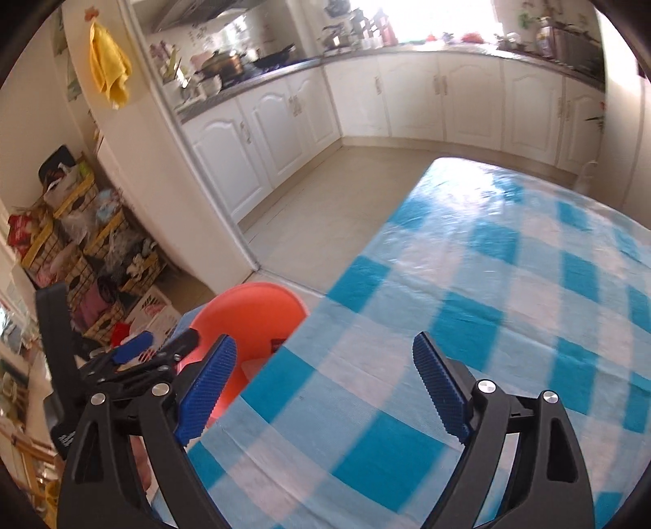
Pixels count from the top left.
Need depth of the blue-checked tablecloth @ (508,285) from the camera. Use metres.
0.183 m
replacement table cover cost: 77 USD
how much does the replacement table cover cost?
The replacement table cover costs 77 USD.
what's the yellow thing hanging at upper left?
a cloth or towel
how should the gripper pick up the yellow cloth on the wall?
pinch gently, lift off the hook
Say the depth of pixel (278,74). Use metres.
1.146 m
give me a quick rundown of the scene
It's a kitchen seen past a table with a checked cover, with white cabinets and a dark countertop along the back. Pans and other kitchen items sit on the counter, and a rack of full baskets stands on the left. An orange plastic container is beside the table, and two gripper jaws reach in from the bottom.
